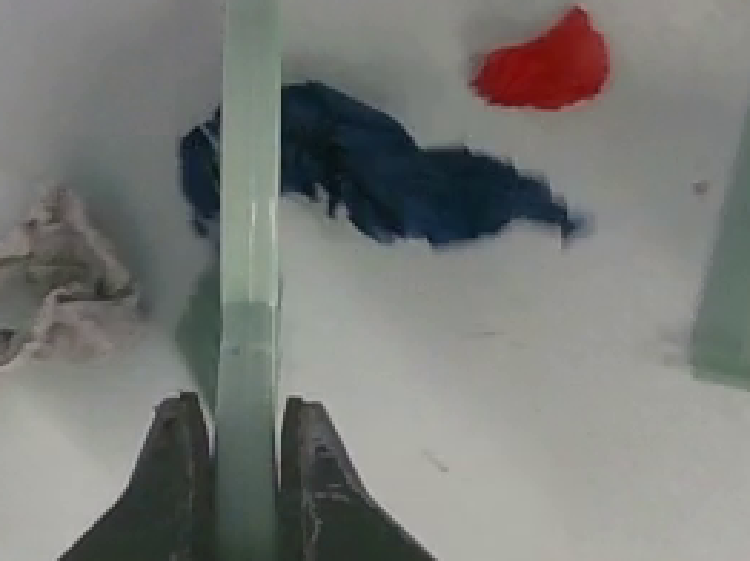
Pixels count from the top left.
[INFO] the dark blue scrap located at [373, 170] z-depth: 29.4 centimeters.
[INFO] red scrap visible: Y.
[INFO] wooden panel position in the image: No wooden panel in this image.
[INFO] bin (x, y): Not in the image.
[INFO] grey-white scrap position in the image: [30, 327]
